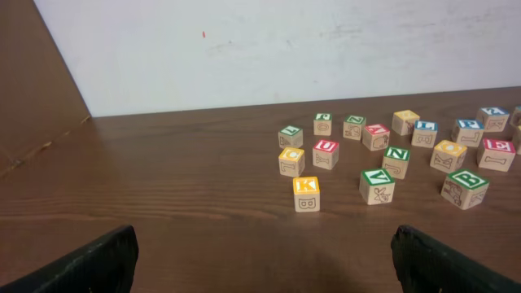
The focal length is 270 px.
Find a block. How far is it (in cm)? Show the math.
Location: (464, 190)
Edges: (456, 205), (472, 172)
Size in the image = sqrt((472 - 456)^2 + (205 - 172)^2) = 37 px
Real size ≈ 4.2 cm
Depth = focal length * real size / size in the image = 270 * 4.2 / 37 = 30.6 cm
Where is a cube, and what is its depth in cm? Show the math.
Location: (306, 190)
Edges: (305, 177), (308, 212)
Size in the image = sqrt((308 - 305)^2 + (212 - 177)^2) = 35 px
Real size ≈ 4.1 cm
Depth = focal length * real size / size in the image = 270 * 4.1 / 35 = 31.6 cm
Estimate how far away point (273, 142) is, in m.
0.469
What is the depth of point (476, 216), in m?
0.285
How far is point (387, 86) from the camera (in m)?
0.576
